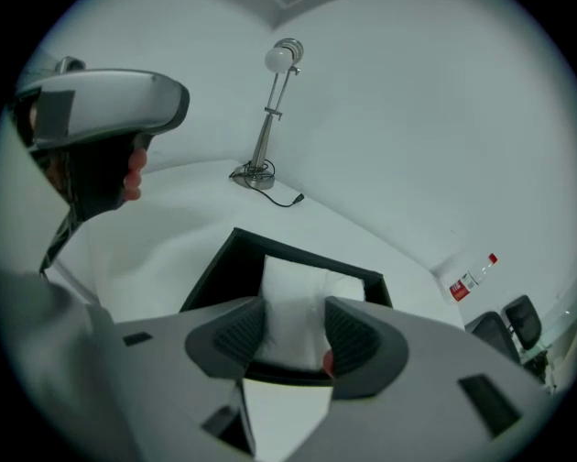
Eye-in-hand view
Compared with the spot at column 167, row 195, is the tissues seen at column 294, row 290 closer to the camera?
yes
How much distance separates the camera from the spot at column 266, row 342? Use cm. Round it. Write numbers in words.
ten centimetres
The spot at column 347, row 152 and the spot at column 201, row 254: which one is nearer to the camera?
the spot at column 201, row 254
what is distance of the spot at column 399, row 236 to the camera
Use cm. Round it. Write numbers in words.
forty-two centimetres
How far away does the spot at column 213, row 136 sit from the point where this was shot? Use cm. Round it. Write numbers in words.
forty-eight centimetres
Checking: how far is the spot at column 396, row 134 from my camera right now? Use cm. Round it. Write numbers in words.
thirty centimetres
How far is it from the spot at column 399, row 236 over to the tissues seen at column 294, row 290? Use cm. Round it. Write numbers in words.
fifty centimetres
